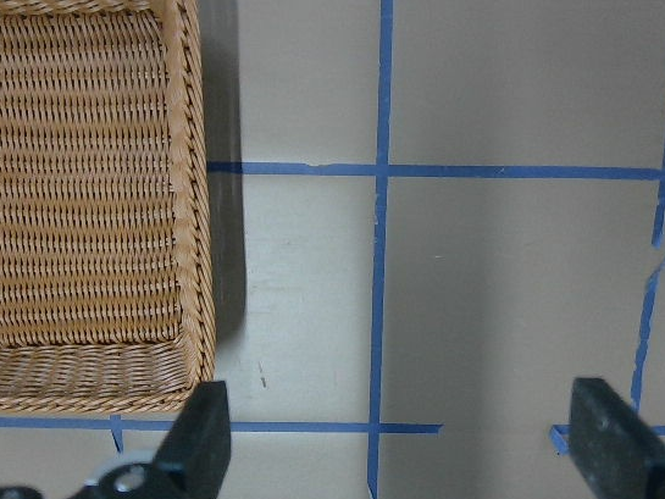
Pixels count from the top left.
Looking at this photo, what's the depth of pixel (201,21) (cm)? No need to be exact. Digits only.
45
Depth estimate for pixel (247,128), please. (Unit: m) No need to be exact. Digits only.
0.47
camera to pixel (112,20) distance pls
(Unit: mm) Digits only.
445
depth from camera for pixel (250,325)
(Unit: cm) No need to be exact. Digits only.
50
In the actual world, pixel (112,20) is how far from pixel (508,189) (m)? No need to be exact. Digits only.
0.34
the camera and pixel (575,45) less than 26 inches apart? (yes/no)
Yes
